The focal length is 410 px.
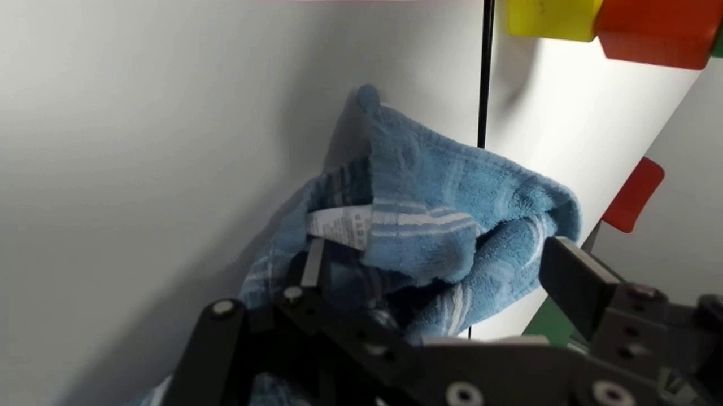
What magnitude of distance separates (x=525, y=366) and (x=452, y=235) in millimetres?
93

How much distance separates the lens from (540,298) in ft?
2.241

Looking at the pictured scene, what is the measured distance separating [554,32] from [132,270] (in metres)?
0.233

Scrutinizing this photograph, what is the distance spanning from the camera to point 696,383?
11.6 cm

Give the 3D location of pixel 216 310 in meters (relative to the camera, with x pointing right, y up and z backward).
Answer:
(-0.037, -0.027, -0.105)

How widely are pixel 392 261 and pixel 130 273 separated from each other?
94mm

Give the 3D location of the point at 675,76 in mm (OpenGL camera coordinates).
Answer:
(624, 256, -827)

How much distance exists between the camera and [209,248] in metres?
0.159

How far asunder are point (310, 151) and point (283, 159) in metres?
0.014

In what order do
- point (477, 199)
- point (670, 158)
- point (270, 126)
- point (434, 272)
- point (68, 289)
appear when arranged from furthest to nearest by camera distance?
1. point (670, 158)
2. point (477, 199)
3. point (434, 272)
4. point (270, 126)
5. point (68, 289)

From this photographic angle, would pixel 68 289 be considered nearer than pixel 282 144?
Yes

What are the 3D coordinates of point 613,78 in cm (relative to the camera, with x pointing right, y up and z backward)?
(28.4, 14.2, -46.8)

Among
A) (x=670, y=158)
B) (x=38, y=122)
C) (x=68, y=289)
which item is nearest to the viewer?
(x=38, y=122)

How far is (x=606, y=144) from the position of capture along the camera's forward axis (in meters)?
0.580

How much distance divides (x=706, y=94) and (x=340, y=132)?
1.702m

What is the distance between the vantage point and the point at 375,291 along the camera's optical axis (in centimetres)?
18.2

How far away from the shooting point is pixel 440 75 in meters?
0.219

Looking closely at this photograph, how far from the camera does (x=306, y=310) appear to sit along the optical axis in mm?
109

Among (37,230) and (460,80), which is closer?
(37,230)

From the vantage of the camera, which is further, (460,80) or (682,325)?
(460,80)

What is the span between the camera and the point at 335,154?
0.614 ft

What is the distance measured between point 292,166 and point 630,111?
2.063 feet

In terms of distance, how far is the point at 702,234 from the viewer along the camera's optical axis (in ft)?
5.569
